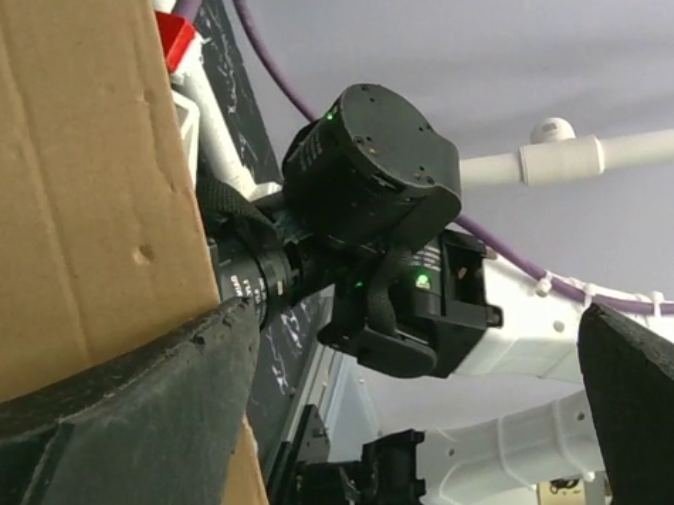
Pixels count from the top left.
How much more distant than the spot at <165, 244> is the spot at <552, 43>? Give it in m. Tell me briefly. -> Roughly 0.479 m.
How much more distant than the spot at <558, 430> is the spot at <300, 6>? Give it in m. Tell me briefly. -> Roughly 0.184 m.
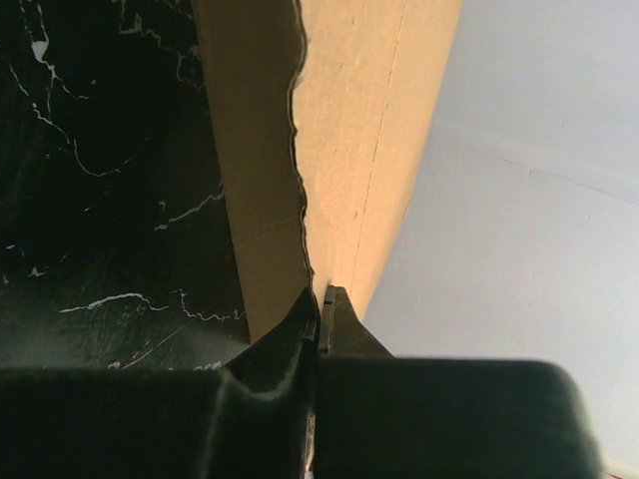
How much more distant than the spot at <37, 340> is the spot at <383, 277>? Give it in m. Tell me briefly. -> Roughly 0.566 m.
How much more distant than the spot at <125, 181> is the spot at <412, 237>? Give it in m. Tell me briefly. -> Roughly 0.555 m.
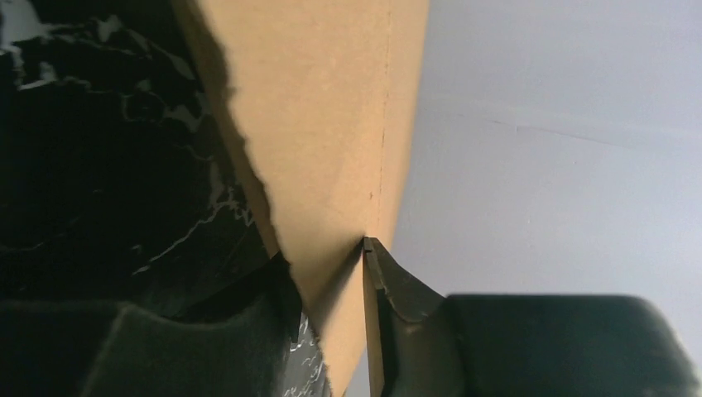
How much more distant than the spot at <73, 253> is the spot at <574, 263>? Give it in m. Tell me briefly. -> Roughly 0.502 m.
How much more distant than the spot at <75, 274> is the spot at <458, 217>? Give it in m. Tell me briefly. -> Roughly 0.541 m.
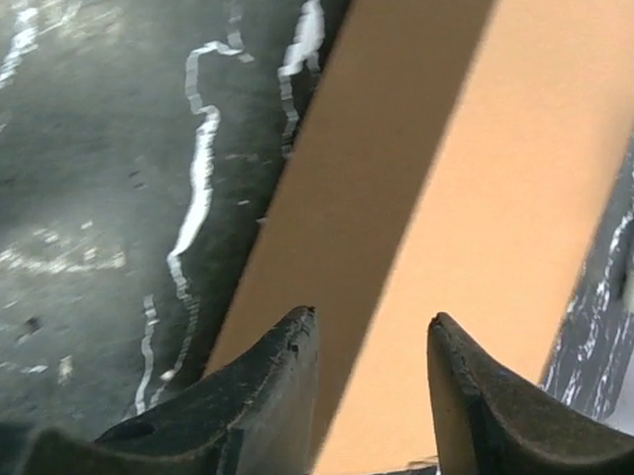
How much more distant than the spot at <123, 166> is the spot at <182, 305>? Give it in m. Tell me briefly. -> Roughly 0.029 m.
